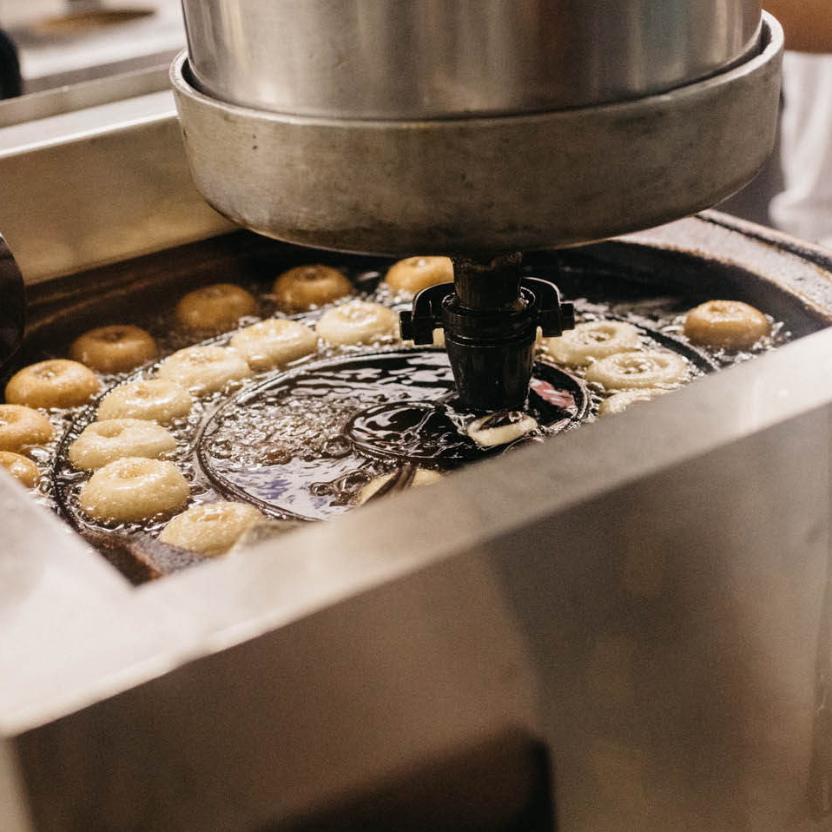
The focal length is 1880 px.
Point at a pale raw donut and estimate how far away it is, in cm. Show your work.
Location: (121, 442)
Endpoints: (65, 452), (174, 435)
Apparent span = sqrt((174 - 65)^2 + (452 - 435)^2) = 110 px
Actual span: about 4.9 cm
Distance from the camera = focal length * actual span / apparent span = 1880 * 4.9 / 110 = 83.7 cm
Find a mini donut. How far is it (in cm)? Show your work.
Location: (133, 491)
Endpoints: (78, 498), (187, 483)
Apparent span = sqrt((187 - 78)^2 + (498 - 483)^2) = 110 px
Actual span: about 4.7 cm
Distance from the camera = focal length * actual span / apparent span = 1880 * 4.7 / 110 = 80.3 cm
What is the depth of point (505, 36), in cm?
61.5
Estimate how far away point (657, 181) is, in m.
0.65
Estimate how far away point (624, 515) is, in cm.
57.8
